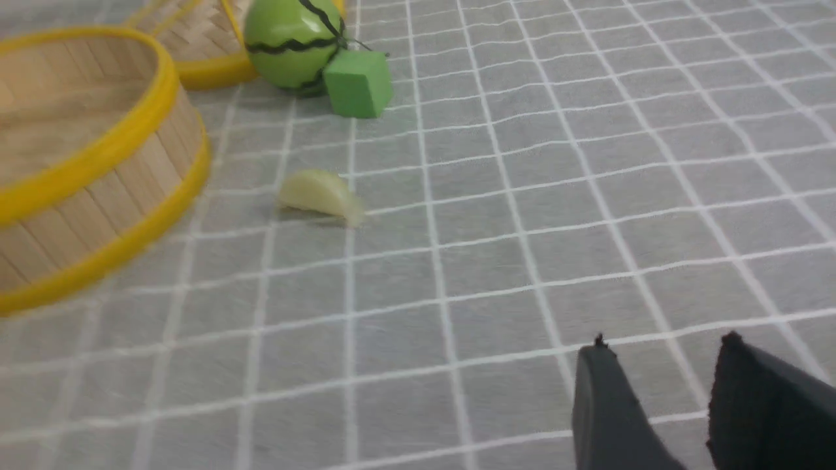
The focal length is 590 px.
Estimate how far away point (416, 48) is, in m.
0.509
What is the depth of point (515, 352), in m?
0.268
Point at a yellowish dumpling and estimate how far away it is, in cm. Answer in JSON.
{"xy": [320, 194], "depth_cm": 34.7}
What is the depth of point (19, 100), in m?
0.451
